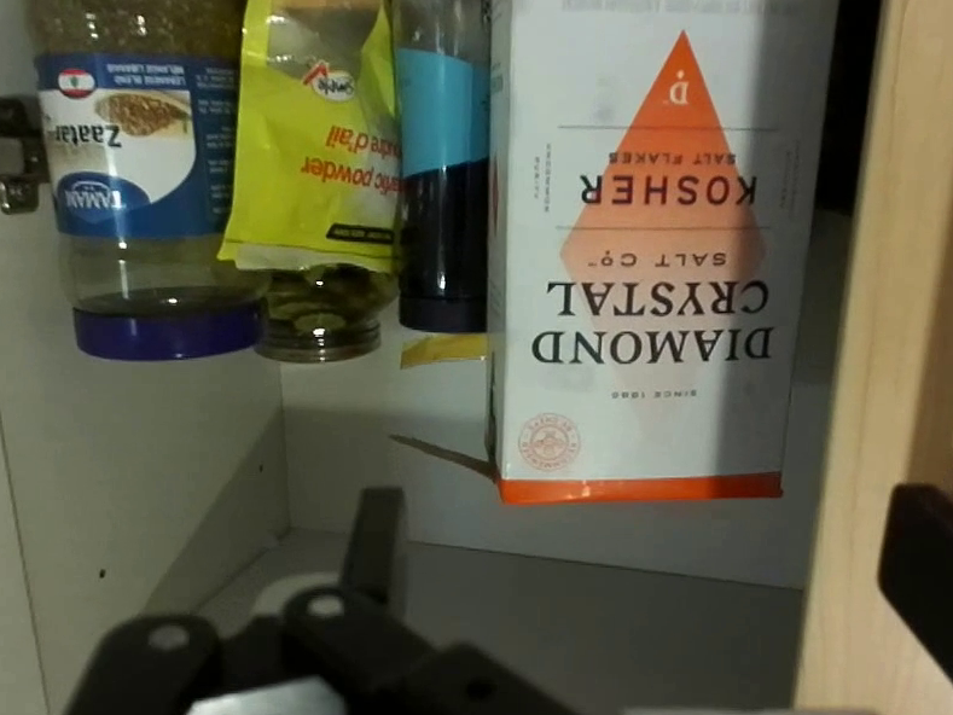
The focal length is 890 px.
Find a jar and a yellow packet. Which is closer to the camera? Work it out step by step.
Jar: at (138, 53), depth ≈ 37.3 cm
Yellow packet: at (315, 182), depth ≈ 42.1 cm
Depths: 37.3 < 42.1
Closer: jar
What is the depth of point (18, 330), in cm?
44.8
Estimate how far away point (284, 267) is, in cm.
43.3
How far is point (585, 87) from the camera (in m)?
0.341
